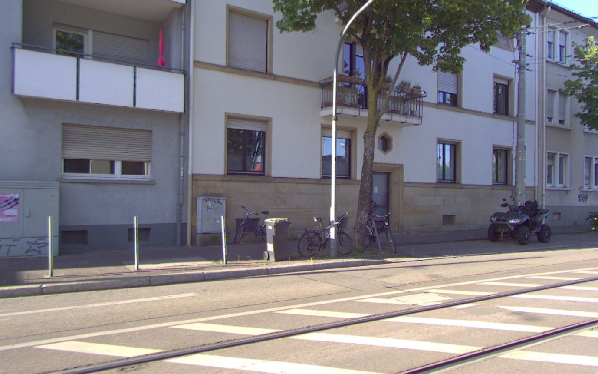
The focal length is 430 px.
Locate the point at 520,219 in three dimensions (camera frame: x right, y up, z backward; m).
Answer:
(7.91, -1.13, -15.75)

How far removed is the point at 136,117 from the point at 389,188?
963cm

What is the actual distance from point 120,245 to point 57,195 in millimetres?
1910

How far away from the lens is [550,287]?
23.5 ft

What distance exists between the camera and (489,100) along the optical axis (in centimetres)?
1958

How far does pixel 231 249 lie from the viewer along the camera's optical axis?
10.5 meters

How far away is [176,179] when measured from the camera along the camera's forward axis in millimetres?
11644

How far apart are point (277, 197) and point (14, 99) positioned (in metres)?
7.43

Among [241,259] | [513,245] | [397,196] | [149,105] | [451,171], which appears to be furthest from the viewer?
[451,171]

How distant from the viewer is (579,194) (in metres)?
24.2

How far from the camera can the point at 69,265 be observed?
807cm

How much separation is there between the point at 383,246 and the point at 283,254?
3.58 m

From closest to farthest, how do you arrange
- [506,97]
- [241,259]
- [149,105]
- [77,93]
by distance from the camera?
[241,259], [77,93], [149,105], [506,97]

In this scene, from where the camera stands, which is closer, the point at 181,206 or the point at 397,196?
the point at 181,206

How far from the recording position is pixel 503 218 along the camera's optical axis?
15.3m

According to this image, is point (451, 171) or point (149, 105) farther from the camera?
point (451, 171)

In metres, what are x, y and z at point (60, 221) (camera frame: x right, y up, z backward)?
(-5.78, -0.81, -10.04)

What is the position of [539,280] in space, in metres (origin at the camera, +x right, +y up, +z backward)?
(4.23, -1.60, -7.79)

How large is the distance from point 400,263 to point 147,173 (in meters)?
6.86

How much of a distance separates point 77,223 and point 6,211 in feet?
5.16

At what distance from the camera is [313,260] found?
31.3ft

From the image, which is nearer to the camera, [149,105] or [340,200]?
[149,105]

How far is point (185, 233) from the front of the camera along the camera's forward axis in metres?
11.7
